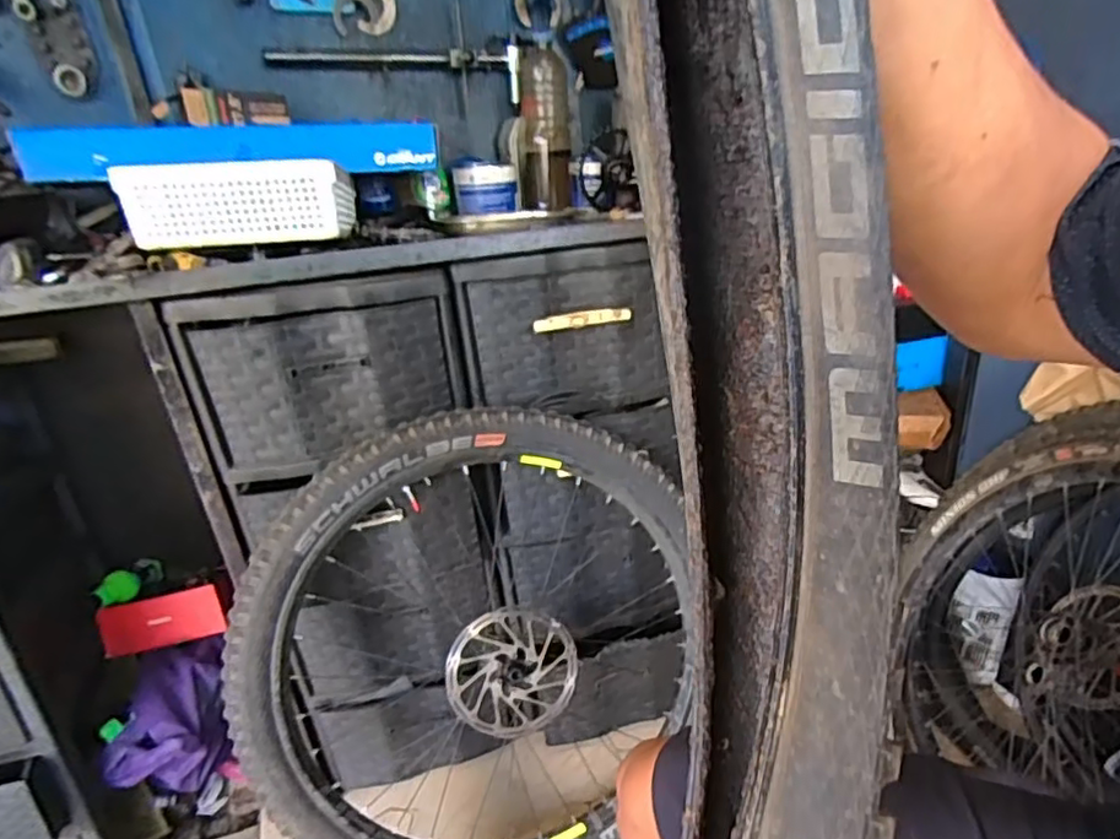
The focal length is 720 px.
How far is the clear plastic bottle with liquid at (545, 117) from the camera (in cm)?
121.4
